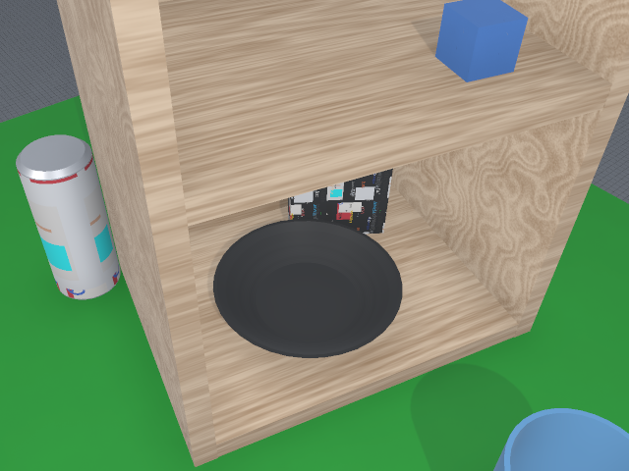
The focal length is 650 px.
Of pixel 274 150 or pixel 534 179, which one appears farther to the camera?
pixel 534 179

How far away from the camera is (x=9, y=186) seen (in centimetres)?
64.4

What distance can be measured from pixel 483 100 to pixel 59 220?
0.309 m

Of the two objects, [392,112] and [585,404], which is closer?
[392,112]

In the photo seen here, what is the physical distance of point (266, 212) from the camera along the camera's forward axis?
60.5 cm

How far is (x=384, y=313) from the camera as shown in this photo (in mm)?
494

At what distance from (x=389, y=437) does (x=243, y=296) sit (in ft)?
0.505

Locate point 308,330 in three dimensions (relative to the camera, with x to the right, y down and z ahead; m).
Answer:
(-0.005, 0.073, 0.500)

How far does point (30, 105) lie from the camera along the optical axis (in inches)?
93.13

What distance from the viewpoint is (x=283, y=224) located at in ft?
1.828

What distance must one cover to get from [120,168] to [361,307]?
0.244m

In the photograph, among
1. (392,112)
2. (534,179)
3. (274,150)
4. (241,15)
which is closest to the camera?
(274,150)

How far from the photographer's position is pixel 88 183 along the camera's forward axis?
47.2 centimetres

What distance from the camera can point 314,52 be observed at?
39.0 centimetres

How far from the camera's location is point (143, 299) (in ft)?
1.427

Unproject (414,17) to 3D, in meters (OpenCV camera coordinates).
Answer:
(0.065, -0.143, 0.429)

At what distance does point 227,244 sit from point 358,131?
268mm

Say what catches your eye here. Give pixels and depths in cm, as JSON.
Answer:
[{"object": "plate", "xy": [308, 287], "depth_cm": 53.2}, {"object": "can", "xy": [70, 214], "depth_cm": 47.4}, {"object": "cube", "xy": [480, 38], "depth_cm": 35.2}]
